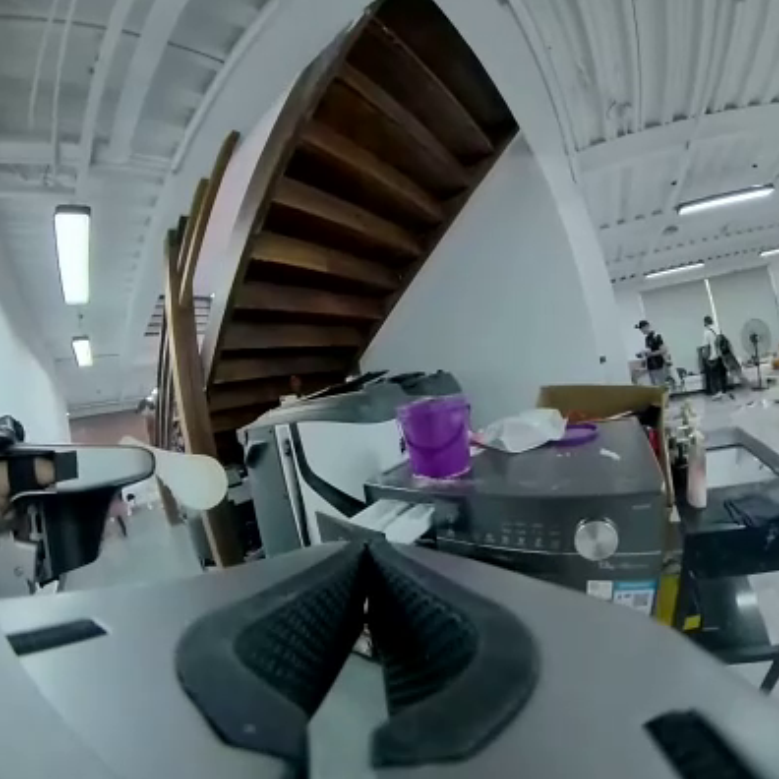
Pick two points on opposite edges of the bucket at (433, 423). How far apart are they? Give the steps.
Real size ≈ 13.8 cm
Edges: (406, 436), (469, 436)
Apparent size = 469 − 406 = 63 px
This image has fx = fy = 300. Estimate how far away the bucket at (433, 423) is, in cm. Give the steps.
Depth = focal length × real size / apparent size = 300 × 13.8 / 63 = 65.7 cm
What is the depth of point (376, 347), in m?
2.330
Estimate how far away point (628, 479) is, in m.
0.384
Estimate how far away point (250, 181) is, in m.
1.059
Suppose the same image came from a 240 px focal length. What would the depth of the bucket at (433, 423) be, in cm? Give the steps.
Depth = focal length × real size / apparent size = 240 × 13.8 / 63 = 52.6 cm
